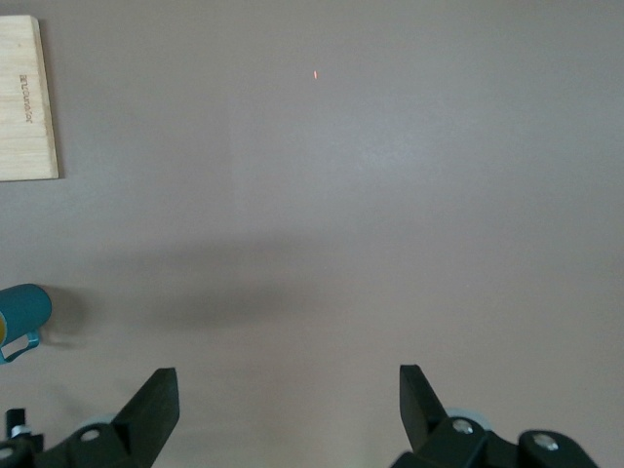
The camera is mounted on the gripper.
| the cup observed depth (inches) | 22 |
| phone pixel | no phone in this image |
